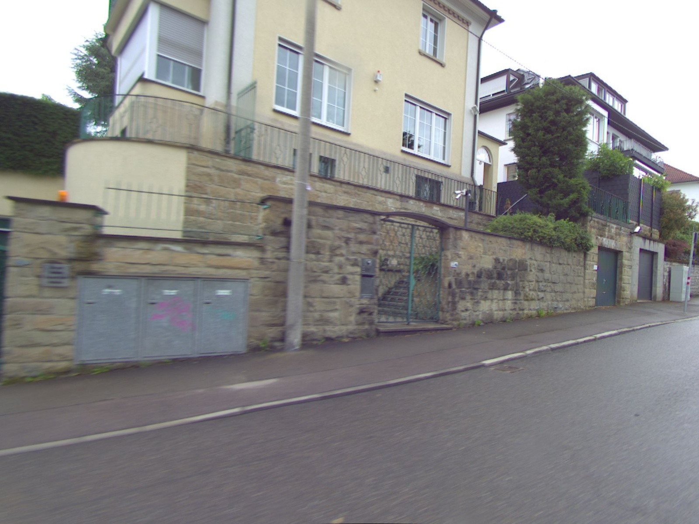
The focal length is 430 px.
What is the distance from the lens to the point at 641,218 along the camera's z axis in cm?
1874

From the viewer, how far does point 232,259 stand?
24.3ft

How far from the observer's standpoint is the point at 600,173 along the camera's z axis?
18.3 meters

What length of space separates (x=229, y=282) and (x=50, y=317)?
8.09ft

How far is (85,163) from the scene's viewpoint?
963cm

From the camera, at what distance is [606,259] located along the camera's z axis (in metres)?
16.3

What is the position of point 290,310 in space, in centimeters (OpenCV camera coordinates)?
(-103, 82, 765)

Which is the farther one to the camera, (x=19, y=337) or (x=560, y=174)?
(x=560, y=174)

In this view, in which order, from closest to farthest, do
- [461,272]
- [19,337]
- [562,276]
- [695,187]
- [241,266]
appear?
[19,337]
[241,266]
[461,272]
[562,276]
[695,187]

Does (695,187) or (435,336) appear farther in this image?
(695,187)

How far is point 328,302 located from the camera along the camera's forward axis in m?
8.27

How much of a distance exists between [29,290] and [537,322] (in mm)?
10272

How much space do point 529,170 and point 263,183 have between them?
361 inches

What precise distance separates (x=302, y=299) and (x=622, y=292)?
14920mm

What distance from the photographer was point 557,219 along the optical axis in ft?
45.0

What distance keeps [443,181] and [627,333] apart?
9238mm

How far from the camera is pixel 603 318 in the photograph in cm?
1152

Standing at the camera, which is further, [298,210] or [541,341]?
[541,341]

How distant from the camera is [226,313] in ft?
24.1

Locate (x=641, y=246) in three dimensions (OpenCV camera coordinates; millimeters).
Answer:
(13273, -707, 18864)

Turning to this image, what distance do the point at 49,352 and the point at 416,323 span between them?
22.2ft

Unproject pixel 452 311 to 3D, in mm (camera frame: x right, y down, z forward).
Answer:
(2490, 1160, 10219)

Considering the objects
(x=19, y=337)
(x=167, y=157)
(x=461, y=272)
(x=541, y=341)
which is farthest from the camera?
(x=461, y=272)
